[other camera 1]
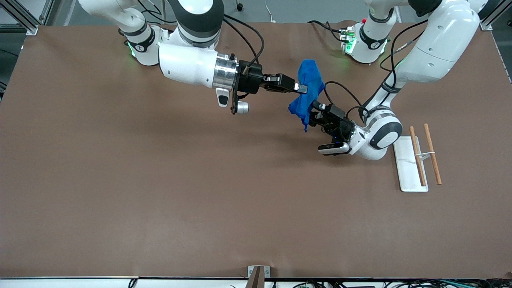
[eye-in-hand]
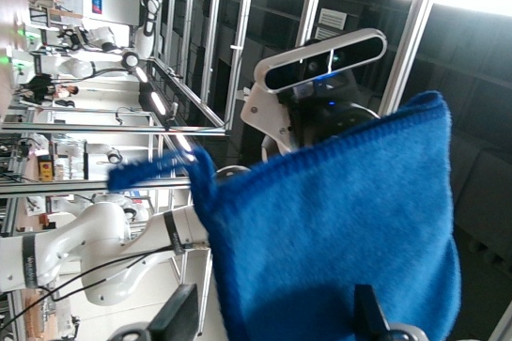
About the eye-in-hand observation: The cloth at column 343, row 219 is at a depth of 6 in.
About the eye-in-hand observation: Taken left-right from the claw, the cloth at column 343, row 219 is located 1 in right.
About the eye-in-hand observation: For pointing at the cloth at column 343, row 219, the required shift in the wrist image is up.
